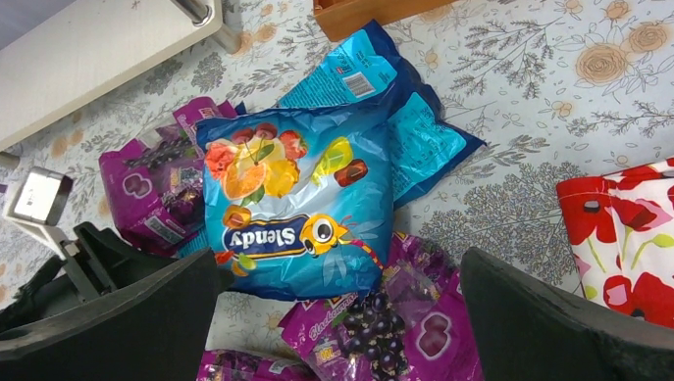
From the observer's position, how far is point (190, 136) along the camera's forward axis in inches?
17.18

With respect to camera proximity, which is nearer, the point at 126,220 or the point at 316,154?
the point at 316,154

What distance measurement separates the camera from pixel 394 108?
1.325ft

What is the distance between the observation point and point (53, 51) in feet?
2.143

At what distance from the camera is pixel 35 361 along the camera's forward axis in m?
0.061

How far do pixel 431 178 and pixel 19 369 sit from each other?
34.8cm

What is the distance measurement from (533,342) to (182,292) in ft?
0.291

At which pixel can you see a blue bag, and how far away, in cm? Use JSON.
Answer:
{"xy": [298, 203], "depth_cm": 35.5}

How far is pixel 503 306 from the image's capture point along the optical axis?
4.24 inches

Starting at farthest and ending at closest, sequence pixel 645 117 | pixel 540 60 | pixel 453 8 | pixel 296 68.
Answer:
pixel 296 68 → pixel 453 8 → pixel 540 60 → pixel 645 117

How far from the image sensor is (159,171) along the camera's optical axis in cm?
42.2

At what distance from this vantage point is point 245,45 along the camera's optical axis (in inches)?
22.56

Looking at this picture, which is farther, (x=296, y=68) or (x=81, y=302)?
(x=296, y=68)

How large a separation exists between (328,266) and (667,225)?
0.810 ft

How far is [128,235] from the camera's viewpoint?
40.1cm

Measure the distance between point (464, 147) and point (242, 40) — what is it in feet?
1.171

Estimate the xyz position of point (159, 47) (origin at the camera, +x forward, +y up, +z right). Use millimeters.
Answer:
(542, 181, -225)

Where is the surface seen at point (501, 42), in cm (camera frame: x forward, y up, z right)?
(42.1, 14.7, 16.3)
